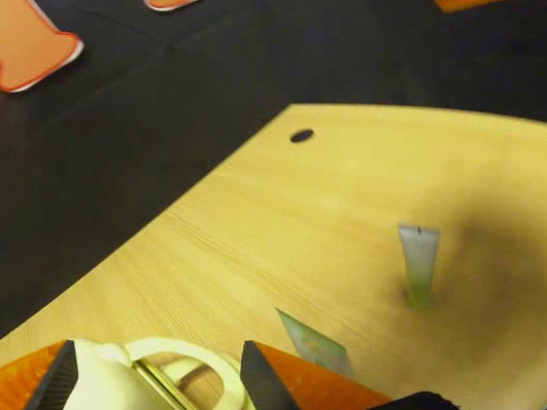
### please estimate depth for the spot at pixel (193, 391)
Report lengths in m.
0.309

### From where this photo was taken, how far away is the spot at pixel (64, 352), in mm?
107

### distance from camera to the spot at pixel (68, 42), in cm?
42.1

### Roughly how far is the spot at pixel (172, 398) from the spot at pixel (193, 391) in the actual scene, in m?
0.059

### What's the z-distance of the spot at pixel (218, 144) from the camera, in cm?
70.9

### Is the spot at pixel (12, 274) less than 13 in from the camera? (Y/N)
N

